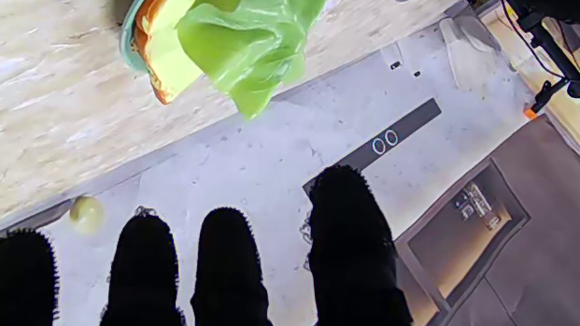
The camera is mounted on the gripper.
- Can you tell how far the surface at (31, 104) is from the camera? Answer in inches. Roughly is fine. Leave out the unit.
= 12
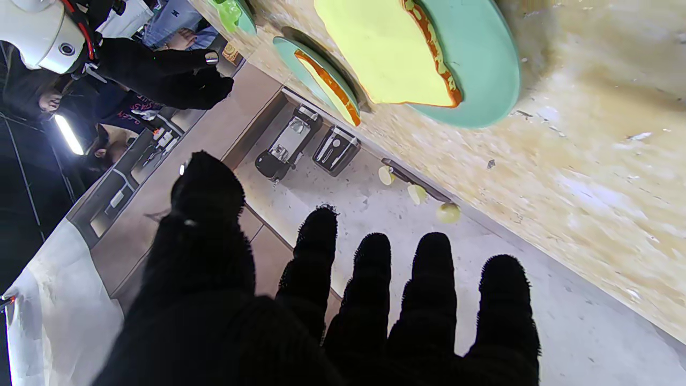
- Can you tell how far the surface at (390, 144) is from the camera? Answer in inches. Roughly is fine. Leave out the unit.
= 22
